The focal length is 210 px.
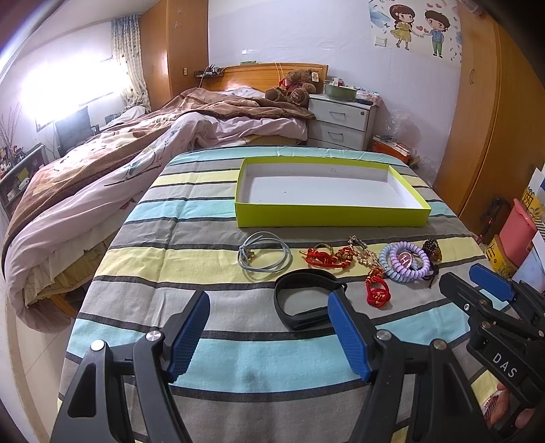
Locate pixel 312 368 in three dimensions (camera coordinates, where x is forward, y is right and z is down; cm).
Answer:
(13.6, 3.3, 10.0)

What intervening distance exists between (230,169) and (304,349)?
1.097 feet

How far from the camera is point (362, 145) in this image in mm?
1119

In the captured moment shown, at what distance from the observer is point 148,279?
19.1 cm

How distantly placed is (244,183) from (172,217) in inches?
4.85

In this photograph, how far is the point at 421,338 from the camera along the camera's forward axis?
0.142 metres

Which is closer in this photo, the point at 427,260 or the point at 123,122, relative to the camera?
the point at 427,260

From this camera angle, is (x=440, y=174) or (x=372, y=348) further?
(x=440, y=174)

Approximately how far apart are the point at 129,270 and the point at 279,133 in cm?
104.6

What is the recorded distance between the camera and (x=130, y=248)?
219 mm

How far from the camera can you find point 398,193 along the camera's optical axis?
325 millimetres

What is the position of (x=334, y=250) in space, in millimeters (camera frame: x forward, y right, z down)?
(229, 72, 14)

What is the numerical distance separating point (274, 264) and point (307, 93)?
1309mm

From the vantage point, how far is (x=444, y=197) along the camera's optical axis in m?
0.977

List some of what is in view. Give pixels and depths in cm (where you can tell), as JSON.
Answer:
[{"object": "black wristband", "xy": [307, 300], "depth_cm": 18.3}, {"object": "lime-green shallow box", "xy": [332, 215], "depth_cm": 24.2}, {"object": "grey cord necklace", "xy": [264, 254]}]

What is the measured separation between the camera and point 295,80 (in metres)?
1.192

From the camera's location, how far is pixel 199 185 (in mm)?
335

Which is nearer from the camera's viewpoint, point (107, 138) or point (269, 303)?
point (269, 303)
